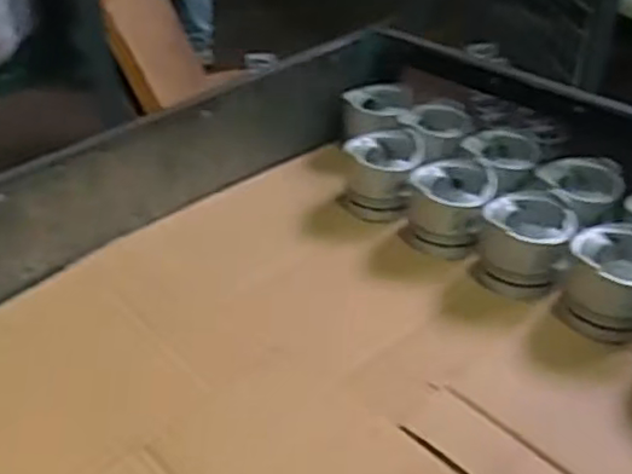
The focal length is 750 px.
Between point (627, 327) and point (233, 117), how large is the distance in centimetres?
58.5

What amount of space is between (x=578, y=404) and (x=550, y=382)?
3.6 centimetres

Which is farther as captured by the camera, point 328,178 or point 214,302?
point 328,178

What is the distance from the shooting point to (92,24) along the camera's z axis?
135.2 centimetres

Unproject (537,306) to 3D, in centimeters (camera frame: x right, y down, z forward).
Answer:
(25.3, 8.0, 86.8)

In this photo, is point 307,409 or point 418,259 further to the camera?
point 418,259

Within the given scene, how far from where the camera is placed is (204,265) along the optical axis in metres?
0.993

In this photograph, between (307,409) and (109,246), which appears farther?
(109,246)

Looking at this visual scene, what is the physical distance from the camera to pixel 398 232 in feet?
3.334

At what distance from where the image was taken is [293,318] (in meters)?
0.932

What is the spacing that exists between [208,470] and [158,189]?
0.441 meters

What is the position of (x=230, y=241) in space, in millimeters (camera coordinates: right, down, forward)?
(-117, 6, 1020)

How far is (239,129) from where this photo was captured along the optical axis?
42.94 inches

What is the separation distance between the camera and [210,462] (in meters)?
0.707

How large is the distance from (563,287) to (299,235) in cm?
35.3

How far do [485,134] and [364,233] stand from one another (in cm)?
21.5

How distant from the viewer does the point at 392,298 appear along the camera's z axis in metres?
0.936

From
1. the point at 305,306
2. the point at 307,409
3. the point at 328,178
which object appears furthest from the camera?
the point at 328,178

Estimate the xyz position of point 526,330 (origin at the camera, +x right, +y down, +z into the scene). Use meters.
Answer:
(0.235, 0.105, 0.847)

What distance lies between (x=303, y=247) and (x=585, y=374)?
39.0 centimetres

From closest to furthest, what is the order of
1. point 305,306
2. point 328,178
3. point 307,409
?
point 307,409 < point 305,306 < point 328,178

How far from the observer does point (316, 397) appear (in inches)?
31.00

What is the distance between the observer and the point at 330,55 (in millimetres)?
1141
